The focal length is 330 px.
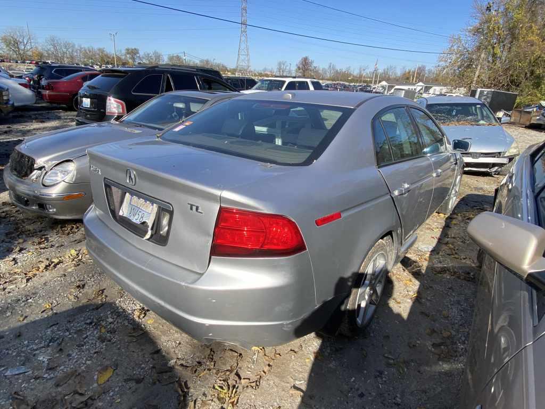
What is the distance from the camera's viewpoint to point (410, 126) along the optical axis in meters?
3.12

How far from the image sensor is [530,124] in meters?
17.6

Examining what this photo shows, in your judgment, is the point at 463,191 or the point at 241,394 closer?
the point at 241,394

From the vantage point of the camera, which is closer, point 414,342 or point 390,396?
point 390,396

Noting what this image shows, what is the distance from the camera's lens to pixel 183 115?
182 inches

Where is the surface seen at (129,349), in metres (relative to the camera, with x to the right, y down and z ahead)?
(-0.99, 1.00, 2.25)

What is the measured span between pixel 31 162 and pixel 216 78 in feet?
16.0

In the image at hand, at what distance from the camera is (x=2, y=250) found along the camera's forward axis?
3367 millimetres

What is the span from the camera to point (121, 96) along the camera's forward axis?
570cm

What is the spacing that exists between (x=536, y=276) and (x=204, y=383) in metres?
1.83

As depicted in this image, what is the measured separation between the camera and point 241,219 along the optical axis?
1.58 meters

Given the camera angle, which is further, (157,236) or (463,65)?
(463,65)

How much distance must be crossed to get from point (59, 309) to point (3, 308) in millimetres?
419

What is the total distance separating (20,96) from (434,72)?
2979 cm

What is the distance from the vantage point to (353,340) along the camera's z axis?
2.47m

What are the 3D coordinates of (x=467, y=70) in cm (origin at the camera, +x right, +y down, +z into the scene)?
(1466, -1009, 2469)

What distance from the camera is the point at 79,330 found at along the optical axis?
239 cm

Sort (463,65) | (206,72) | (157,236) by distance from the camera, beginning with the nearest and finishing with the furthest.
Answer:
(157,236) → (206,72) → (463,65)

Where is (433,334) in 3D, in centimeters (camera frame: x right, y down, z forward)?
(128, 103, 260)

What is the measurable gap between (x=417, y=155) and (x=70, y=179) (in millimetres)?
3459

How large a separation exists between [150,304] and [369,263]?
1.42m

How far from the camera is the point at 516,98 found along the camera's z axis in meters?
22.2

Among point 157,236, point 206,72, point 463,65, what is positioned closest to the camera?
point 157,236
